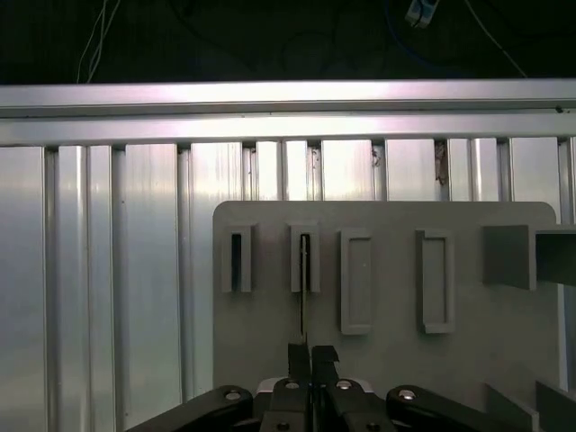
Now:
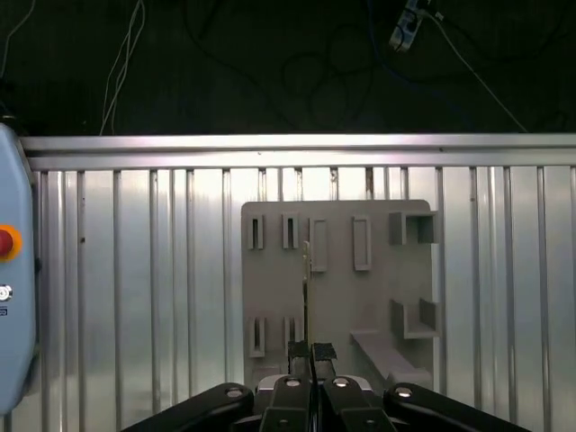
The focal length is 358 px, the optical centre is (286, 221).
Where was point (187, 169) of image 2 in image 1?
[114, 145]
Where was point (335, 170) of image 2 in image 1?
[379, 145]
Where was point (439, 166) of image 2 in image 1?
[563, 137]
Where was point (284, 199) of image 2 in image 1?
[291, 197]
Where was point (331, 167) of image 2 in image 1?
[373, 140]
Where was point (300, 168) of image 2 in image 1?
[317, 142]
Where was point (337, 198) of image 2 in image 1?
[386, 195]
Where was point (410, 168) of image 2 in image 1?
[514, 141]
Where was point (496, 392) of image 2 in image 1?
out of view
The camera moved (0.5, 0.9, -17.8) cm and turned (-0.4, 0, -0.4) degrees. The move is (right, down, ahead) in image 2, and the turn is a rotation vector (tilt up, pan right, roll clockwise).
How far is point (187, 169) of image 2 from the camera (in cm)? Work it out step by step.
Match in image 1: (114, 145)
Lens distortion: small
With the camera's turn undone = (114, 145) rotated by (0.4, 0, 0.4) degrees = (114, 141)
Shift in x = 114 - 187 = -73 px
Pixels from centre = 114 - 286 = -172 px
Depth = (focal length · move right - pixels from centre · move ahead) / shift = (358 · 0.5 - (-172) · (-17.8)) / (-73) = (179 - 3061.6) / (-73) = -2882.6 / (-73) = 39.5 cm
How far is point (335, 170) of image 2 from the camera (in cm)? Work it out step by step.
Match in image 1: (379, 145)
Lens distortion: small
With the camera's turn undone = (379, 145) rotated by (0.4, 0, 0.4) degrees = (380, 143)
Shift in x = 380 - 335 = 45 px
Pixels from centre = 380 - 286 = 94 px
Depth = (focal length · move right - pixels from centre · move ahead) / shift = (358 · 0.5 - 94 · (-17.8)) / 45 = (179 - (-1673.2)) / 45 = 1852.2 / 45 = 41.2 cm
